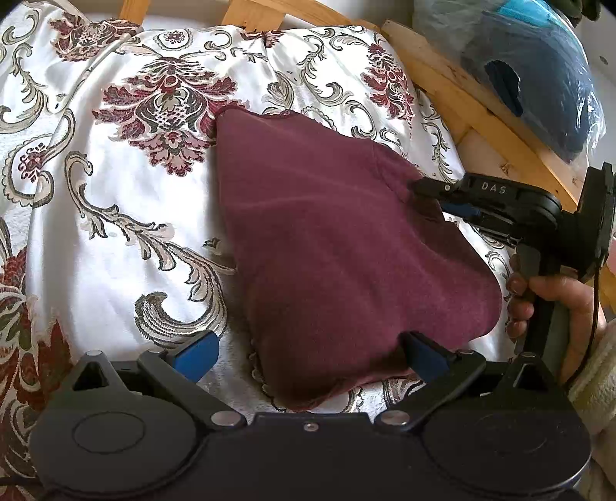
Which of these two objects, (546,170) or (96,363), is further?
(546,170)

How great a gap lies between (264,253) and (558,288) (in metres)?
0.21

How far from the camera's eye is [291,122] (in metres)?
0.27

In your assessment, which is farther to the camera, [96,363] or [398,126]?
[398,126]

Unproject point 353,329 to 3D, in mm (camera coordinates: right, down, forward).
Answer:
(21, 32, 141)

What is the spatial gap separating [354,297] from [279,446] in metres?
0.10

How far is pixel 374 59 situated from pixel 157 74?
0.36 meters

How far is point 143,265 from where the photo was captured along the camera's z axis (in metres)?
0.15

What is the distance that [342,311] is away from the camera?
14.5 cm

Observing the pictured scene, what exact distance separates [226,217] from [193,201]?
46 mm

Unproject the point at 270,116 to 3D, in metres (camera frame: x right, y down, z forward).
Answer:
(-0.044, -0.158, 0.276)

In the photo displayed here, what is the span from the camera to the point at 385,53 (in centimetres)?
41.9

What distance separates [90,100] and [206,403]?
28.4cm

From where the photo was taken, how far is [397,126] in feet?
1.30

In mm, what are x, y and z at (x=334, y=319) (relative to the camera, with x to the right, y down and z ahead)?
(11, 27, 142)

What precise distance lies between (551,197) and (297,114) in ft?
0.86

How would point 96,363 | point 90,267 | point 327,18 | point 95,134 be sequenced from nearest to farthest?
point 96,363 < point 90,267 < point 95,134 < point 327,18

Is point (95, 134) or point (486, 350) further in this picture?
point (486, 350)

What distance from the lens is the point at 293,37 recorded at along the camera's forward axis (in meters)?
0.38

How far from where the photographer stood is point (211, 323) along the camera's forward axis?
0.15 meters

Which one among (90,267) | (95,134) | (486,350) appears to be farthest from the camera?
(486,350)

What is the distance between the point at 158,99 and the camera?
22.6 centimetres

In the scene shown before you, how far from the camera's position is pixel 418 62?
1.626 ft
